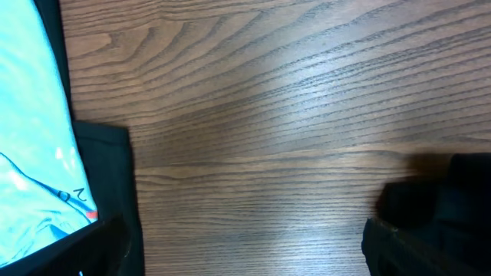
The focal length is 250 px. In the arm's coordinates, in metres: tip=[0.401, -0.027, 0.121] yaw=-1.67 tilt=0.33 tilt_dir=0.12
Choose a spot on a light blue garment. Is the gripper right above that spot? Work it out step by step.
Light blue garment: pixel (47, 202)
Going straight down, the gripper lands at: (255, 157)
Error right in the image ≈ -0.186 m
Error up in the image ≈ -0.042 m
Image right, in the arm's axes = (cos(yaw), sin(yaw)) = (cos(-1.67), sin(-1.67)) = (-0.099, -0.995)
Image up, in the arm's axes = (-sin(yaw), cos(yaw)) = (0.995, -0.099)
Move = error right × image right + error up × image up = -0.186 × (-0.099, -0.995) + (-0.042) × (0.995, -0.099) = (-0.023, 0.189) m
New position = tip + move = (0.401, -0.027) + (-0.023, 0.189) = (0.378, 0.162) m
Length of the move = √((-0.023)² + 0.189²) = 0.190 m
Lined up (within 0.02 m)? 0.190 ≥ 0.02, so no
